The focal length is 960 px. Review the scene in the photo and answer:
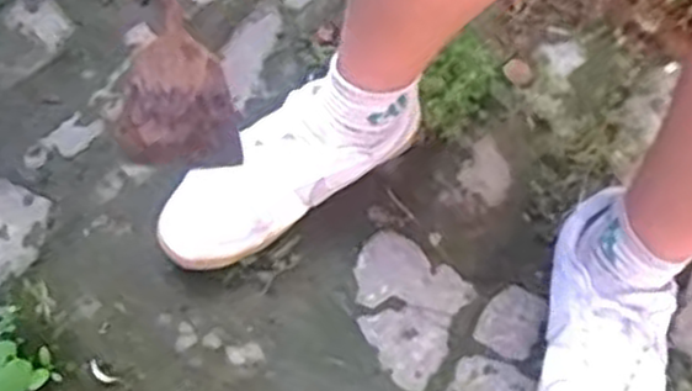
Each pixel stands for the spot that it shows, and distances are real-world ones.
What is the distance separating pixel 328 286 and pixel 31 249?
0.27 m

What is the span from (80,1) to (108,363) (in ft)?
1.27

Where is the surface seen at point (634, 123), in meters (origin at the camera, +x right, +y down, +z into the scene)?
(0.284, -0.071, 0.958)

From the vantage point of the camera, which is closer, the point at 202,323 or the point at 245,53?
the point at 202,323

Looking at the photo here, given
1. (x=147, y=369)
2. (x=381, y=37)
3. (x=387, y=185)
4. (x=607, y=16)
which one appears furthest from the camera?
(x=607, y=16)

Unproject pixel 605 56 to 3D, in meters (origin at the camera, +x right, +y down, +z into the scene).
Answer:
(0.265, -0.143, 0.992)

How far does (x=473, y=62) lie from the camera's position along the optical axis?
96.2cm

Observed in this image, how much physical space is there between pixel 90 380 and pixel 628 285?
0.45m

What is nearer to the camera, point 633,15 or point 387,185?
point 387,185

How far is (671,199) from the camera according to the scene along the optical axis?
0.65 meters

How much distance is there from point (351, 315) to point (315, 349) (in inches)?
1.75

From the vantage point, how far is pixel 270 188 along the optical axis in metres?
0.83

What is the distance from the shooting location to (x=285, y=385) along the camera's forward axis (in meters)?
0.82

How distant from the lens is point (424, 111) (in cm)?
90.5

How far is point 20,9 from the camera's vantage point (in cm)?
95.6

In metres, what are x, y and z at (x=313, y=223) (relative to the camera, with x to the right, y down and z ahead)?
(-0.030, 0.026, 0.865)

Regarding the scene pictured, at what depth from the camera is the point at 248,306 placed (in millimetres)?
836

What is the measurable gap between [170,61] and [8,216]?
15.29 inches

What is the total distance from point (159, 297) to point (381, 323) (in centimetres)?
19.7

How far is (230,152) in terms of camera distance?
576 millimetres

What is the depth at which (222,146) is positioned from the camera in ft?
1.88

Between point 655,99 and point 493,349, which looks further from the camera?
point 655,99

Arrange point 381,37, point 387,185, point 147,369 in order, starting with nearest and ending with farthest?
point 381,37 → point 147,369 → point 387,185
